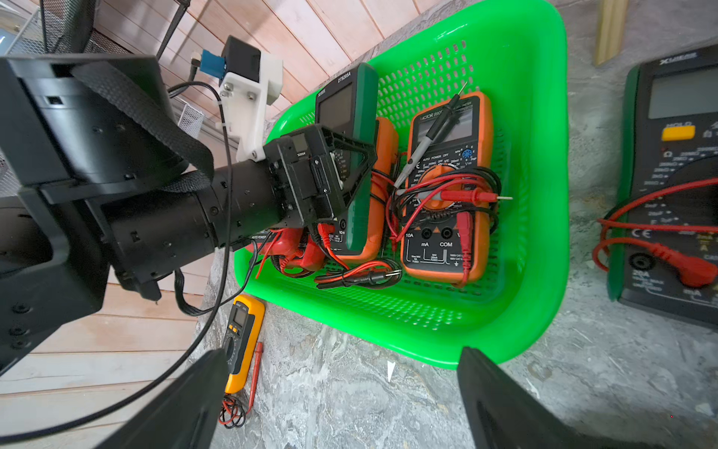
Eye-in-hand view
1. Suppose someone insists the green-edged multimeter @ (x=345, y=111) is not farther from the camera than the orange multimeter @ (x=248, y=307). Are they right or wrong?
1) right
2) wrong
1
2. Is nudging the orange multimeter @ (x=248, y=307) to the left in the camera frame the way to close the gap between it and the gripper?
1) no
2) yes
1
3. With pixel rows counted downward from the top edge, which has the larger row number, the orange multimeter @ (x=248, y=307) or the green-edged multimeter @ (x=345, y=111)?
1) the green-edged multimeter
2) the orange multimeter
2
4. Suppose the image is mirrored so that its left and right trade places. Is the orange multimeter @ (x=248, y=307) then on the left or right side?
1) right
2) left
1
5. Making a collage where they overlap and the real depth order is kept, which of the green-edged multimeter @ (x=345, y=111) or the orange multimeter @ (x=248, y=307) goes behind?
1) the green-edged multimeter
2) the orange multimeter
2
